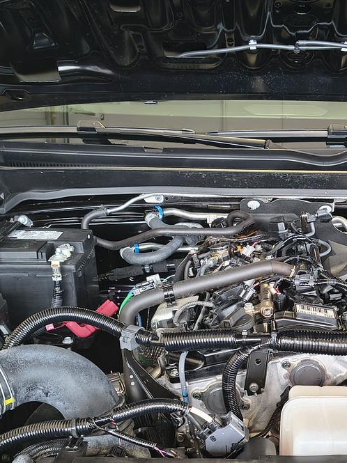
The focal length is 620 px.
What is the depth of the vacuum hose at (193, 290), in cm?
106.0
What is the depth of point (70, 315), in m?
0.968
